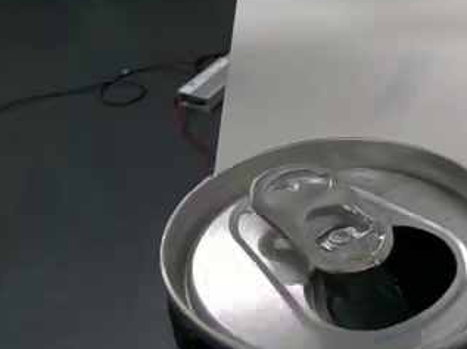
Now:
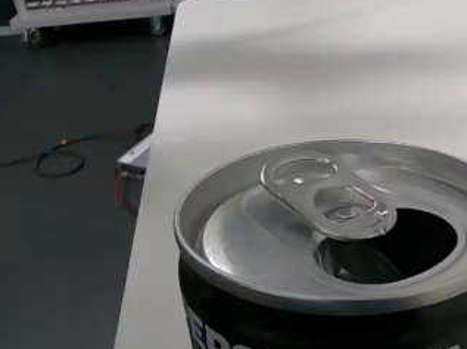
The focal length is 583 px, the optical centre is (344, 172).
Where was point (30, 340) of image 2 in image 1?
[97, 260]
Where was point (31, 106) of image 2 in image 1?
[94, 36]
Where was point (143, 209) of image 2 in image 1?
[228, 109]
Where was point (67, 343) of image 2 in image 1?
[131, 265]
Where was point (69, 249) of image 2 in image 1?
[133, 176]
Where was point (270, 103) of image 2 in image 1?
[355, 9]
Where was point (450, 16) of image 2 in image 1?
out of view
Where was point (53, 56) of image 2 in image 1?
out of view
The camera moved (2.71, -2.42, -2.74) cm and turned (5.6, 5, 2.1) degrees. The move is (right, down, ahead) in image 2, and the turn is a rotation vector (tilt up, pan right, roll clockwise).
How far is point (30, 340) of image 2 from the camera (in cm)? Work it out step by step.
Same point in image 1: (97, 260)
Lens distortion: too large to triangulate
Depth by eye ~ 136.4 cm
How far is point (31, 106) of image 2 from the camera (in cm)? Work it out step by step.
Same point in image 1: (94, 36)
Lens distortion: small
With the camera's turn undone = (94, 36) rotated by (-5.6, -5, -2.1) degrees = (32, 101)
Shift in y = 101 - 106 = -5 px, too small to triangulate
Depth by eye ~ 258.2 cm
